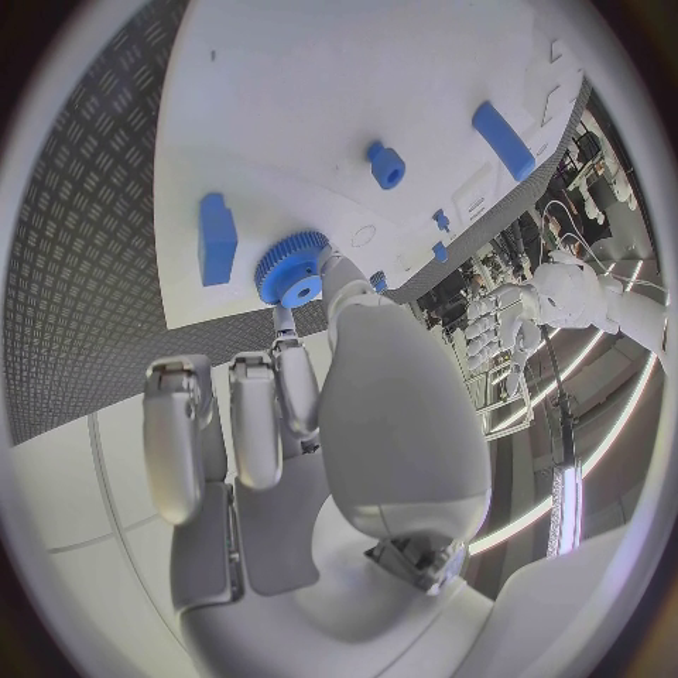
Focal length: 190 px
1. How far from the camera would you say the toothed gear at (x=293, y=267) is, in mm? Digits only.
116
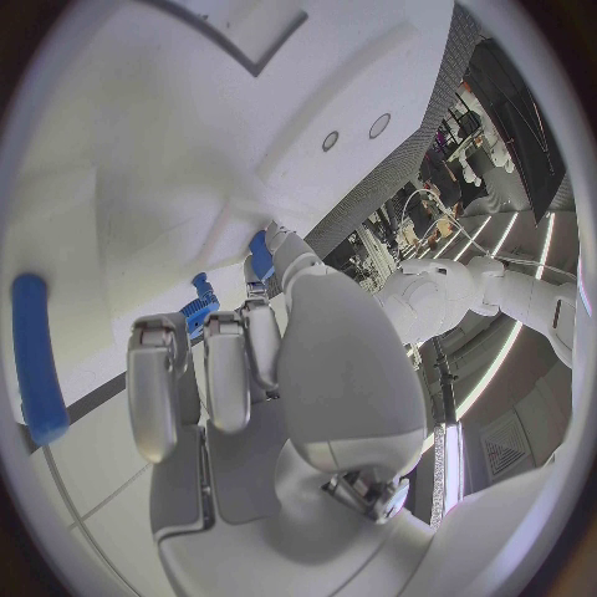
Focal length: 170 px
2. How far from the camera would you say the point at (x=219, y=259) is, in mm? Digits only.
130
